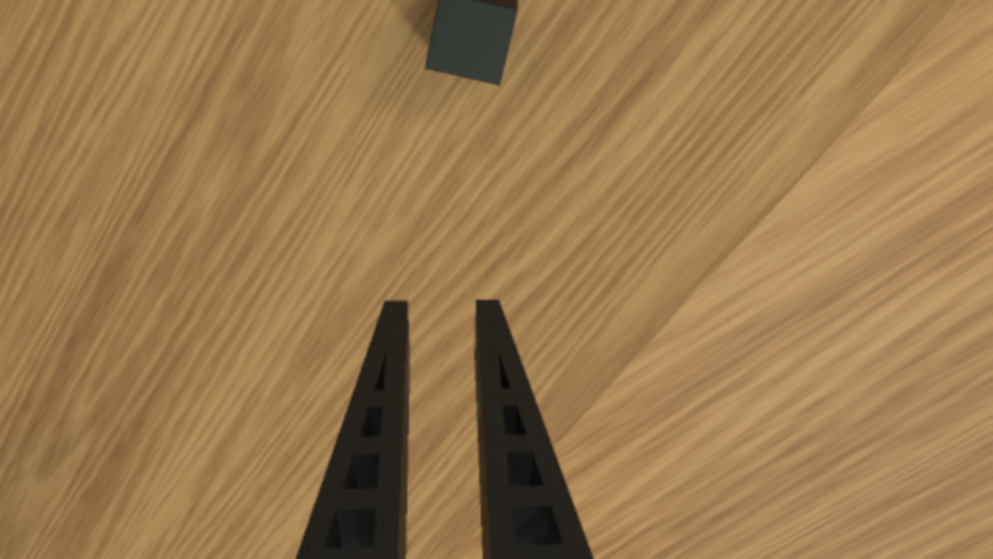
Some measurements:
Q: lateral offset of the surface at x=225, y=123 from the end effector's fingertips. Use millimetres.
left by 62 millimetres
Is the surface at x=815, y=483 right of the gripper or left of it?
right
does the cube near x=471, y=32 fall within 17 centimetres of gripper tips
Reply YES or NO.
YES
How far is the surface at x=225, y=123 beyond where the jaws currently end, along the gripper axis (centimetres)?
about 11.3 centimetres
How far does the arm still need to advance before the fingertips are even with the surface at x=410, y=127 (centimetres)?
about 10.8 centimetres
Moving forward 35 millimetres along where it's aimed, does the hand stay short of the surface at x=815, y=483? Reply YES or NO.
YES
